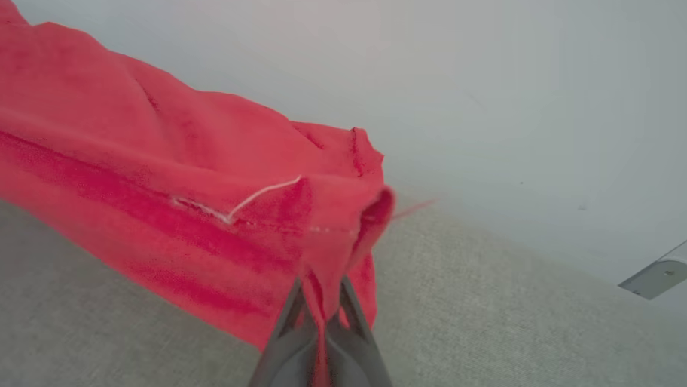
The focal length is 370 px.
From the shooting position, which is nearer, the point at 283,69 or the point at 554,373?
the point at 554,373

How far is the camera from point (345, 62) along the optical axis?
0.378 meters

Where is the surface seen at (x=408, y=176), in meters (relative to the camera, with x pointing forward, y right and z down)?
(0.448, 0.077, -0.019)

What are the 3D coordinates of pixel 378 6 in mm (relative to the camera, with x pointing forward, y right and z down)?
(336, 30, -163)

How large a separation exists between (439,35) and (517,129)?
0.118 metres

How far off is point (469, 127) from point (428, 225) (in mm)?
160

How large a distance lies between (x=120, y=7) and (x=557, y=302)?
0.509 metres

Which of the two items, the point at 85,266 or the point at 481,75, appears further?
the point at 481,75

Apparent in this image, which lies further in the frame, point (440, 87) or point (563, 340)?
point (440, 87)

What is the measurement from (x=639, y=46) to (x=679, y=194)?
0.524 ft

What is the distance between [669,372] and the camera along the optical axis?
0.754 feet

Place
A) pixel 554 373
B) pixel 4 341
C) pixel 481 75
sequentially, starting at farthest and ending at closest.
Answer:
1. pixel 481 75
2. pixel 554 373
3. pixel 4 341

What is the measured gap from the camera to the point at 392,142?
1.387 ft

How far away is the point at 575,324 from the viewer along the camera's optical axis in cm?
23.6

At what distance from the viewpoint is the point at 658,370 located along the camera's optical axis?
229 millimetres

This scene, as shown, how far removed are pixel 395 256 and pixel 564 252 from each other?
0.317 meters

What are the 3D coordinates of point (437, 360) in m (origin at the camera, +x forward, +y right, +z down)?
(0.193, 0.049, 0.088)

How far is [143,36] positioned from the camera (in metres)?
0.427

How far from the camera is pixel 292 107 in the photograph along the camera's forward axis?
43.2 centimetres

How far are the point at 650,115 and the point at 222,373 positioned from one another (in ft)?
1.261

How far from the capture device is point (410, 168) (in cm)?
43.8

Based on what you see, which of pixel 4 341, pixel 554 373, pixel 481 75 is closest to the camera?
pixel 4 341

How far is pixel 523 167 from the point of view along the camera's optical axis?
397 mm
